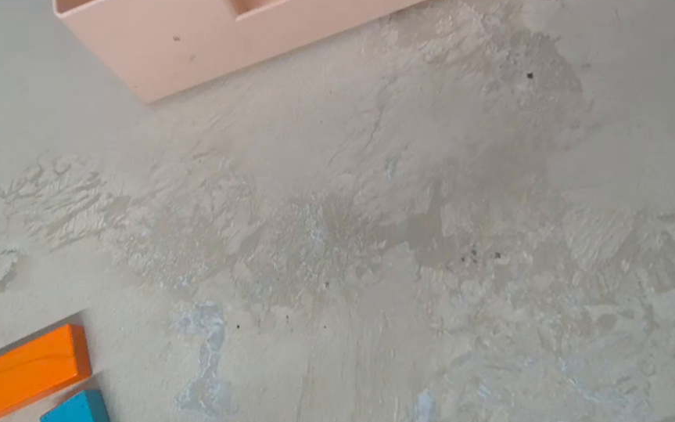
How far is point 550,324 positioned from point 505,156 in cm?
8.5

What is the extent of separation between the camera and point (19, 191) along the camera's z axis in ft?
1.116

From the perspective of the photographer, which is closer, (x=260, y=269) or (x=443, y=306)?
(x=443, y=306)

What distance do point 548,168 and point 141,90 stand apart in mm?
243

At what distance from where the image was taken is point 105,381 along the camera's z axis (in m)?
0.291

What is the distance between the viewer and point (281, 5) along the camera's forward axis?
0.292 meters

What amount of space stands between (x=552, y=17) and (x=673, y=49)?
63 millimetres

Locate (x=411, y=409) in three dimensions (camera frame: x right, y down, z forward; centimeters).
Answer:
(3.5, 8.9, 26.4)

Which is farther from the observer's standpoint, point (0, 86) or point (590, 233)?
point (0, 86)

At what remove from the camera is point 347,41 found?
0.332 metres

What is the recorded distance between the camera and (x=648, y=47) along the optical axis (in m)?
0.299

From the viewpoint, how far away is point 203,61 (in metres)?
0.314

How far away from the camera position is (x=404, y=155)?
11.94 inches

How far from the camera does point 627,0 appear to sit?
309 millimetres

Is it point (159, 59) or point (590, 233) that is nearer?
point (590, 233)

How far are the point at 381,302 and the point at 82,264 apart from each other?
18.5 cm

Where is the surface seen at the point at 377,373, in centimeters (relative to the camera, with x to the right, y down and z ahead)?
(1.9, 7.6, 27.0)

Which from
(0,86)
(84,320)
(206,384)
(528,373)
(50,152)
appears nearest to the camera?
(528,373)

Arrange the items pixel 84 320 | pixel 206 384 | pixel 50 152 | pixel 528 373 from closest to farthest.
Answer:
pixel 528 373
pixel 206 384
pixel 84 320
pixel 50 152

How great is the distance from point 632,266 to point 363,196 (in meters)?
0.136

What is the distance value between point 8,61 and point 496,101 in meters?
0.350

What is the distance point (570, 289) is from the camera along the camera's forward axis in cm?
26.9

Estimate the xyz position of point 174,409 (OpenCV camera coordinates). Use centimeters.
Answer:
(-8.8, 9.9, 28.1)
